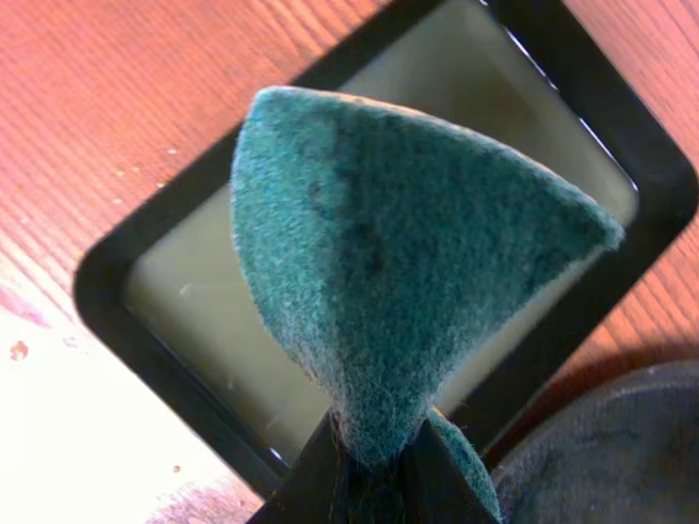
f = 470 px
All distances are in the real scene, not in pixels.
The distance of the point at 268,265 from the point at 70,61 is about 8.8in.
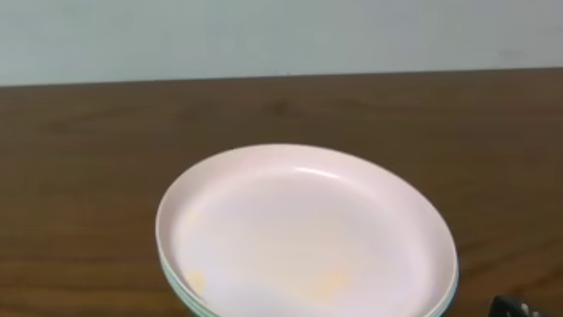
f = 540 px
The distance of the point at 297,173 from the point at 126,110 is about 8.5in.
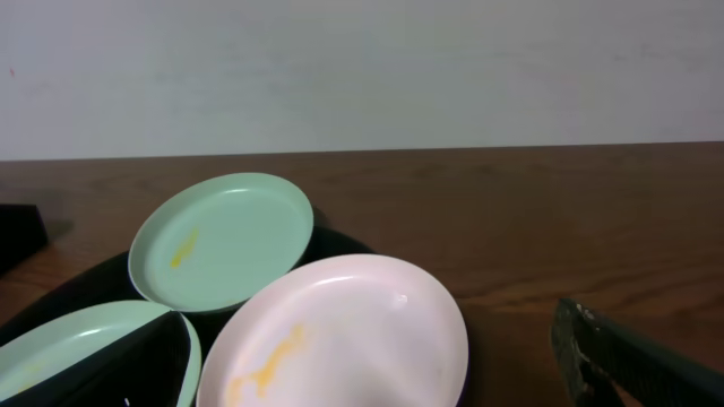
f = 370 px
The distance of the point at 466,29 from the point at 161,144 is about 21.2in.
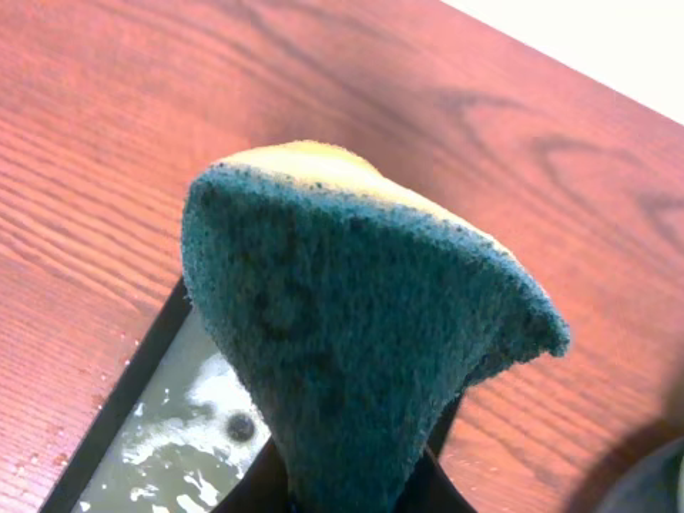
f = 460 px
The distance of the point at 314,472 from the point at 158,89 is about 13.3in.
